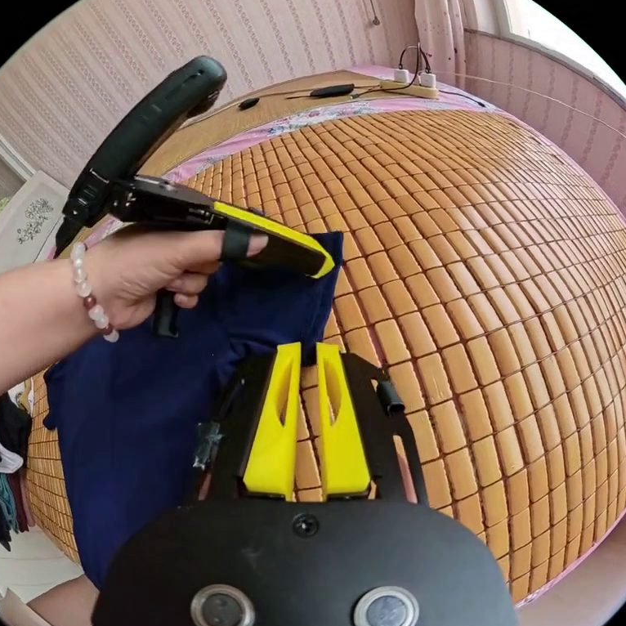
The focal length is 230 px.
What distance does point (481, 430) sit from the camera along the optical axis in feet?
0.442

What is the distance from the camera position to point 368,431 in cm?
6.8

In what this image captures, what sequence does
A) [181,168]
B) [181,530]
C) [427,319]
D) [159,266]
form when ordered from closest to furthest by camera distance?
1. [181,530]
2. [159,266]
3. [427,319]
4. [181,168]

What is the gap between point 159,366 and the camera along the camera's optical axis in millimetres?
229

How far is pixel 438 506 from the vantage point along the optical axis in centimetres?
11.6

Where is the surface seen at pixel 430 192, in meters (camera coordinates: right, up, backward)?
(0.153, 0.162, -0.261)

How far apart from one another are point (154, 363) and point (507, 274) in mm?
410

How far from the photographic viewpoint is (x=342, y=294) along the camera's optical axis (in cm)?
22.0

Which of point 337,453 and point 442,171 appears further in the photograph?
point 442,171

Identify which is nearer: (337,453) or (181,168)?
(337,453)

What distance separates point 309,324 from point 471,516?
21.5cm

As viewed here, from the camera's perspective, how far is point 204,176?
45.3 cm

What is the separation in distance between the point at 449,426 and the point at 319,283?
16.8 centimetres

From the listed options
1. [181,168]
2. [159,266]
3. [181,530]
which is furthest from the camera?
[181,168]

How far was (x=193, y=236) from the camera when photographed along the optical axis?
139mm

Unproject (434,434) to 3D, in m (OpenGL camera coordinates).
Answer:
(0.094, -0.089, -0.144)

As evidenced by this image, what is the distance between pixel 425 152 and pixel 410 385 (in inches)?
14.76

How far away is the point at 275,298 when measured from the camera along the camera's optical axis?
0.736 feet

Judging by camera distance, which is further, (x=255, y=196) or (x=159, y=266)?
(x=255, y=196)

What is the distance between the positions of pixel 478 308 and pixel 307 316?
0.159 m

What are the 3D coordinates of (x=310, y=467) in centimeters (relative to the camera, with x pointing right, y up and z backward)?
(-0.1, -11.9, -15.2)

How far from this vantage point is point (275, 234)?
16.1 centimetres

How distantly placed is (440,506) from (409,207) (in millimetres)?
304
